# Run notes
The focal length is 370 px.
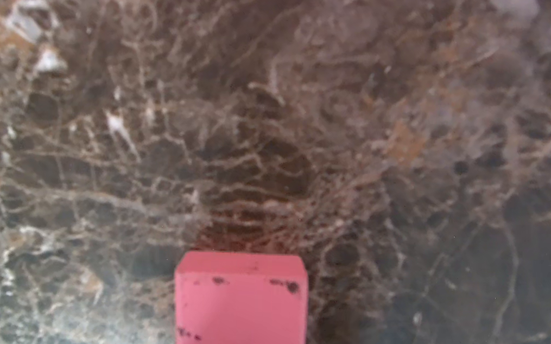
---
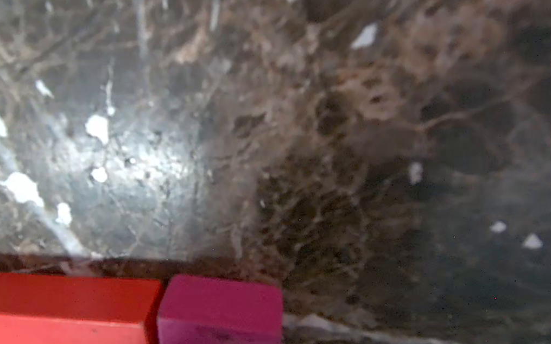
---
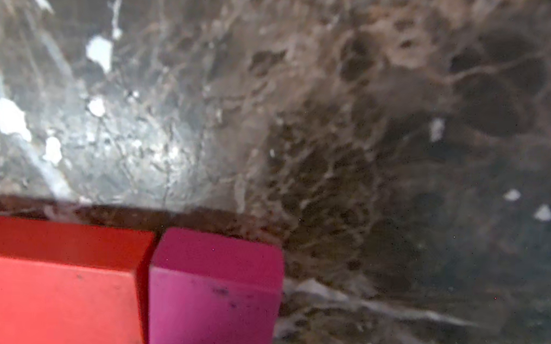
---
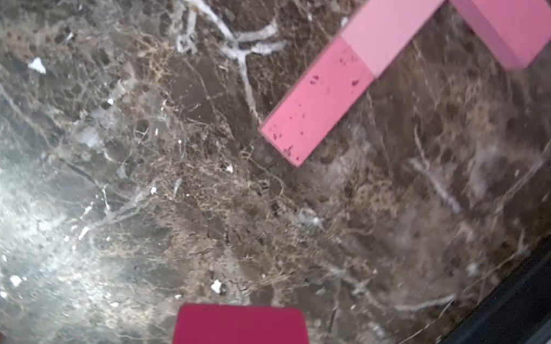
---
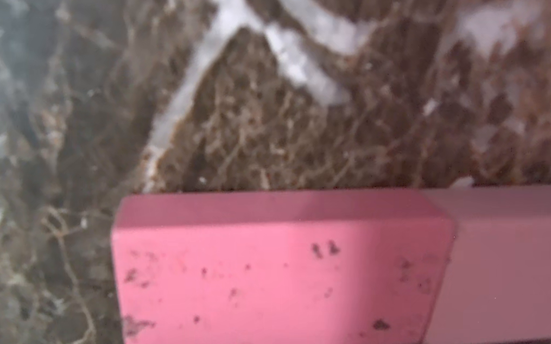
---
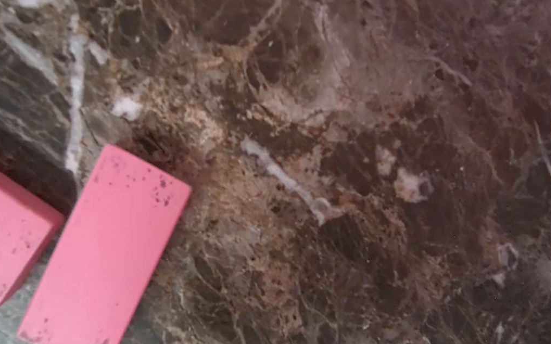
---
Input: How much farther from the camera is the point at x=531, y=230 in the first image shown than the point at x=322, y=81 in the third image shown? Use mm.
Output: 22
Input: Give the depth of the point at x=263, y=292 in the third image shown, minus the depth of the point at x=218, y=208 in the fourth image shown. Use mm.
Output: -137
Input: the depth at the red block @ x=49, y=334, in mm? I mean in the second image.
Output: 81
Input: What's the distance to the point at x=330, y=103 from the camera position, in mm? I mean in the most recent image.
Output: 141
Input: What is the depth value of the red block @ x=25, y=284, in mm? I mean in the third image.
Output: 75
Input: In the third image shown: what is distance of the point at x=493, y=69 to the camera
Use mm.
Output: 71
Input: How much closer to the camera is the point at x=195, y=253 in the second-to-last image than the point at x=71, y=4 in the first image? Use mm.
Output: 23
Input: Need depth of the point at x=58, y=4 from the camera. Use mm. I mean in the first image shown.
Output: 84
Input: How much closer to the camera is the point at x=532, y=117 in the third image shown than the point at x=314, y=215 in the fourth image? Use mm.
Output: 151
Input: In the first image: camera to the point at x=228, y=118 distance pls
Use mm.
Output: 88
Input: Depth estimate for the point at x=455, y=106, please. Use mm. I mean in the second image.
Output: 73
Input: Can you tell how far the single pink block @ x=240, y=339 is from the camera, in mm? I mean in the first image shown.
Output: 78
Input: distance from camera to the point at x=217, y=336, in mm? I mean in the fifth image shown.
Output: 67
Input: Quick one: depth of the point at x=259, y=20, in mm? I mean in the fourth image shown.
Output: 202
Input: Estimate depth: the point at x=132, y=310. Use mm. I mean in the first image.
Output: 92
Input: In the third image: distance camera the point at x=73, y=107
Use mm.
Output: 75
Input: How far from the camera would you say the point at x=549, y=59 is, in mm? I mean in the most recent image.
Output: 169
